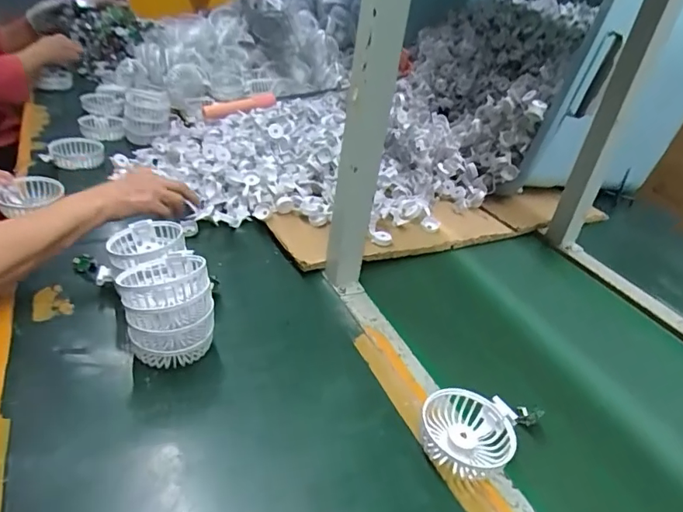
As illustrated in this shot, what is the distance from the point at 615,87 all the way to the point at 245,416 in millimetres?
669

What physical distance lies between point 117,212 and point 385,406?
16.68 inches

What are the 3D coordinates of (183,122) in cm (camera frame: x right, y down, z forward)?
(-32.7, -27.7, 100.6)

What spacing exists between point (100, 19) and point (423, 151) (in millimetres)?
835

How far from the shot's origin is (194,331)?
0.518 metres

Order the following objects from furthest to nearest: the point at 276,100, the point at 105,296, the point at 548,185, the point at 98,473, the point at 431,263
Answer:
the point at 276,100 > the point at 548,185 > the point at 431,263 > the point at 105,296 > the point at 98,473

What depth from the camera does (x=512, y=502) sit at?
1.436 ft

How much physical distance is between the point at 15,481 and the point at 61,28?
1.032m

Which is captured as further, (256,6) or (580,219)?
(256,6)

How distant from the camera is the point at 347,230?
0.665 metres

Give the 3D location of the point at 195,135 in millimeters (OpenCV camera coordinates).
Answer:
(-292, -241, 967)

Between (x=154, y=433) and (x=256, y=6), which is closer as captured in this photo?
(x=154, y=433)

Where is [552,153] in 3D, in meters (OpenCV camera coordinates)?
(0.384, -0.187, 0.885)

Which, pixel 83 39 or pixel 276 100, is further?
pixel 83 39

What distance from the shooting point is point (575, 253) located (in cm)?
83.9

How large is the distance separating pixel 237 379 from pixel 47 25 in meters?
1.021

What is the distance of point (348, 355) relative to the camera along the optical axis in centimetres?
57.8

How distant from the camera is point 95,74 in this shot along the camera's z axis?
1.147m

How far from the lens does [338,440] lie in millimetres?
481

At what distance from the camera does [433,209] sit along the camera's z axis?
0.886m

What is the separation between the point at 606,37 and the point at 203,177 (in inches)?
27.17

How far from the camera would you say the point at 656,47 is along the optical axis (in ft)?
2.174

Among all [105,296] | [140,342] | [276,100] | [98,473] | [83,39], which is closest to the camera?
[98,473]
